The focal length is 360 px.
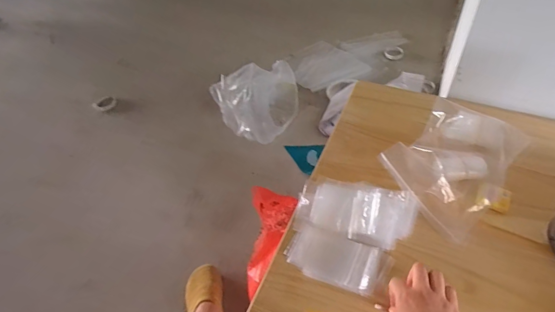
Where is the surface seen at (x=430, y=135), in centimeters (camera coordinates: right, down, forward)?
(29.3, -3.9, 65.1)

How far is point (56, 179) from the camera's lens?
4.443ft

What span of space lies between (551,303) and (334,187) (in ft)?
1.142

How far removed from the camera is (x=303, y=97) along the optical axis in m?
1.474

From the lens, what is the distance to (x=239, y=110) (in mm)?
1318

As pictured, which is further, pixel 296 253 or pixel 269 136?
pixel 269 136

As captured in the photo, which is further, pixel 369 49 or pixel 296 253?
pixel 369 49

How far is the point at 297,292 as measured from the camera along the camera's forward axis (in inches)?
20.67

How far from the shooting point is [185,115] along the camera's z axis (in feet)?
4.609

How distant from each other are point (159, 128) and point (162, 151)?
0.088 m

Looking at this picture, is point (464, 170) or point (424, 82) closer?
point (464, 170)

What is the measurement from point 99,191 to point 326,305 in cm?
110.7

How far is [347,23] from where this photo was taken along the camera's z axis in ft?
8.441

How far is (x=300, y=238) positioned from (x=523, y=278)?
0.336m

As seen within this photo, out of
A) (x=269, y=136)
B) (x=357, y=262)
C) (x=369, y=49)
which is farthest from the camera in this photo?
(x=369, y=49)

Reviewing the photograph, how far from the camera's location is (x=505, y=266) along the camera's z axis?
50.2 centimetres

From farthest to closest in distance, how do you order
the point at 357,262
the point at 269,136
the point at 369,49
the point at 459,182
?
the point at 369,49, the point at 269,136, the point at 459,182, the point at 357,262

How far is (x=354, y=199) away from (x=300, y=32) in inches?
86.17

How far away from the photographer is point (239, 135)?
1.368 meters

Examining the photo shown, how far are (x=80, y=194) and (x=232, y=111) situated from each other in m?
0.606

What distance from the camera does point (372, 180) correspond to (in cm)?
64.1

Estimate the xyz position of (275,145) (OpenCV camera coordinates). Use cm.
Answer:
(-0.5, -4.2, 134.3)

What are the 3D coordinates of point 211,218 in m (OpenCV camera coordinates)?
(-0.220, 0.212, 1.249)
